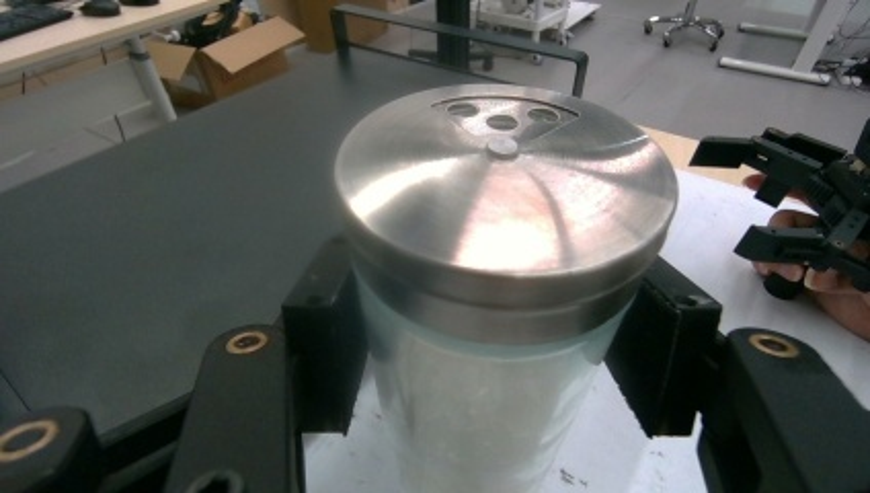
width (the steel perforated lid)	1.4 inches
